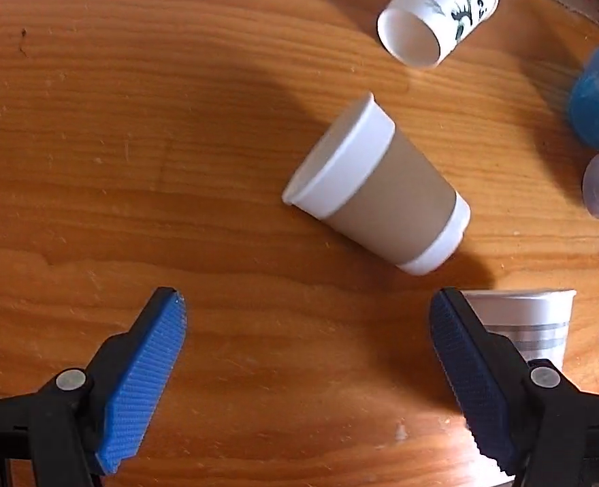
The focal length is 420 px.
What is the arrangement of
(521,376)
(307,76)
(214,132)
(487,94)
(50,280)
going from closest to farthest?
1. (521,376)
2. (50,280)
3. (214,132)
4. (307,76)
5. (487,94)

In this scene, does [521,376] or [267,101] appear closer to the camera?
[521,376]

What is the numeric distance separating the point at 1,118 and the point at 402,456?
32.6 cm

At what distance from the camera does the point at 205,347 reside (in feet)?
0.71

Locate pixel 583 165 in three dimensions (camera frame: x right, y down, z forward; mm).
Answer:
(258, -61, 311)

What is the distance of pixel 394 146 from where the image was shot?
19.1cm

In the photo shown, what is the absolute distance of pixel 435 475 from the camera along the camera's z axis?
230 mm

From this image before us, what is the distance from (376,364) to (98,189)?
0.19 metres

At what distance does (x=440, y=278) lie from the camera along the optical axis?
255 millimetres

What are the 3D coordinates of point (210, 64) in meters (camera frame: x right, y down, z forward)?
(-0.058, -0.114, 0.248)

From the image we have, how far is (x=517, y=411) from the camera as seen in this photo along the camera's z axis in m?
0.07

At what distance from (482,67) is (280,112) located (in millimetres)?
185

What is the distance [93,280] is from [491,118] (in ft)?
0.98

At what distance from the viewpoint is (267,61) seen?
25.8 centimetres

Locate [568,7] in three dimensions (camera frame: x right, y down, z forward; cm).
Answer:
(32.6, -26.9, 36.5)

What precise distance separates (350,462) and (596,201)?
0.905 ft

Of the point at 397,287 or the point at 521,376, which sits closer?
the point at 521,376

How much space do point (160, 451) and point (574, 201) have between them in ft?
1.16

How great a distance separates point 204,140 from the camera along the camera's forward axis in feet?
0.78

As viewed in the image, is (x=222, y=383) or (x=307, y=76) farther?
(x=307, y=76)

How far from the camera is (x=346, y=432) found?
224mm

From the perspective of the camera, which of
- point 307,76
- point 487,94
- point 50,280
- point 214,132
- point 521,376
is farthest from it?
point 487,94

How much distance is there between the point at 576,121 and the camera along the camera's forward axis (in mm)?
299
